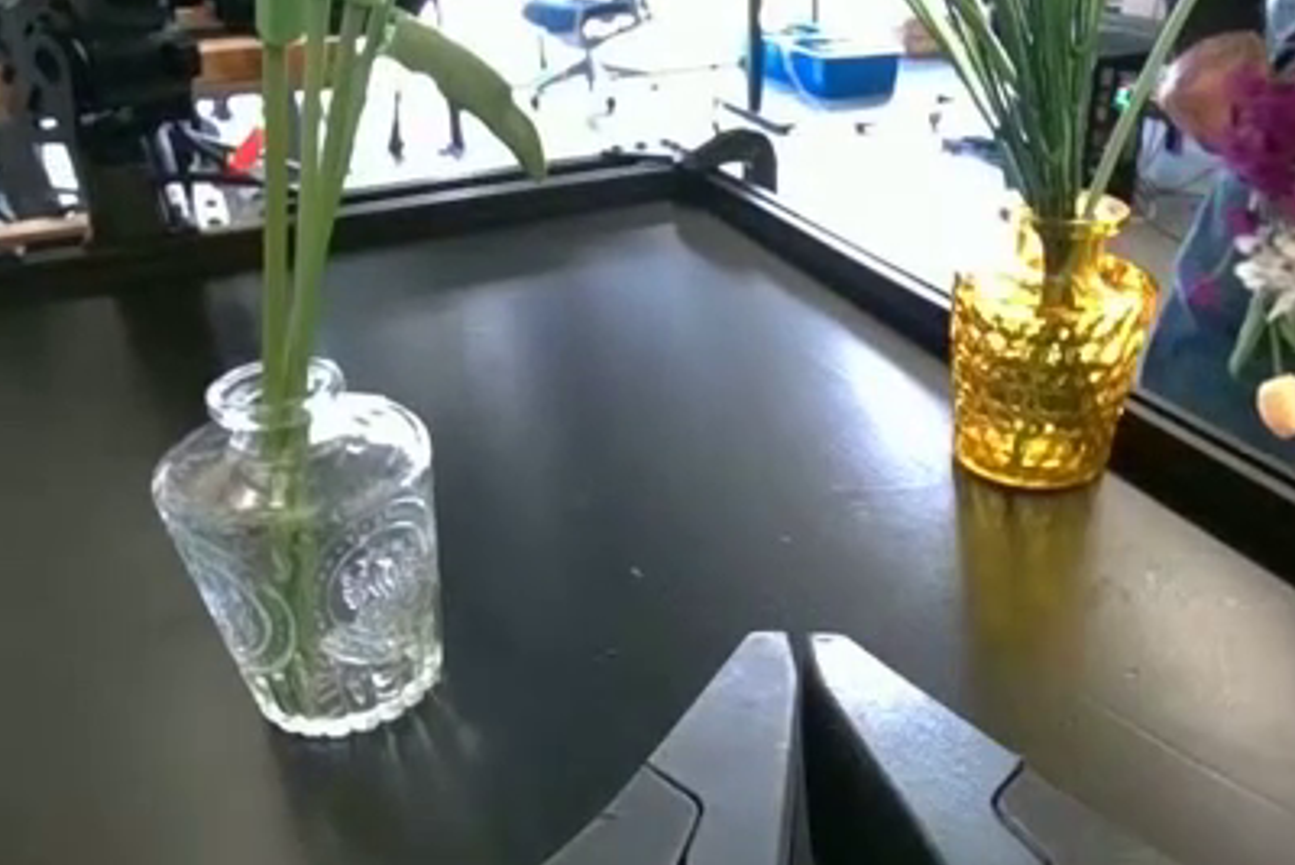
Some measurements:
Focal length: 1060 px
The gold vase measures three inches across.
Measured along its longest side, the gold vase is about four inches.
The camera sees the gold vase at a depth of fourteen inches.
